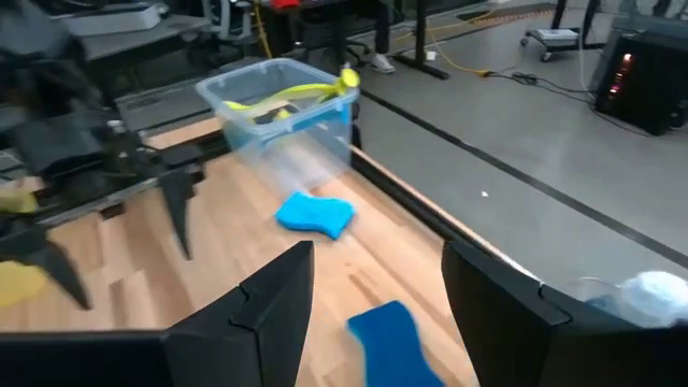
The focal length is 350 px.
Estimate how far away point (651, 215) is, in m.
1.674
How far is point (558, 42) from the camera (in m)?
3.212
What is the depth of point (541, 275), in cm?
144.9
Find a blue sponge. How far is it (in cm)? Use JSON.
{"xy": [383, 327], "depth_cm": 36.9}
